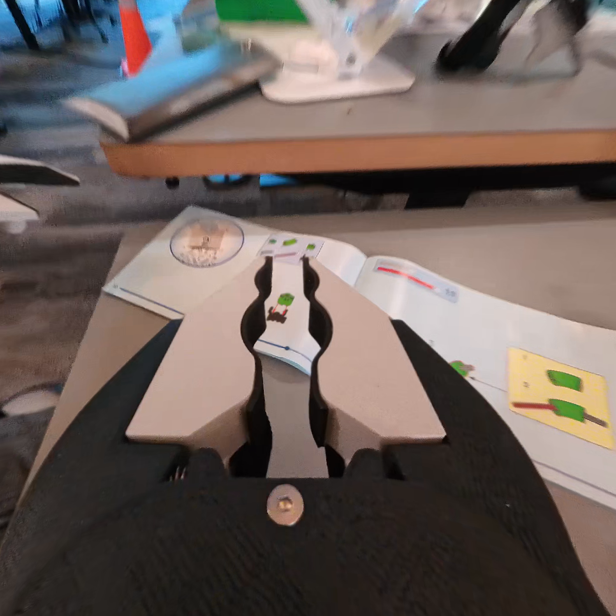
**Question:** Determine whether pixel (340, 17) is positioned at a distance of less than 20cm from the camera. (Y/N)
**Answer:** N.

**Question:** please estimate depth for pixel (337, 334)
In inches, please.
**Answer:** 3.6in, roughly.

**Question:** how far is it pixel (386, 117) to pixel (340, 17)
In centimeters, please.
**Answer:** It's about 10.9cm.

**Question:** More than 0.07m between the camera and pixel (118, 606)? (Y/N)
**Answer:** N.

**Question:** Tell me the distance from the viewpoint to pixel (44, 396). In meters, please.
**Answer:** Estimated at 0.847m.

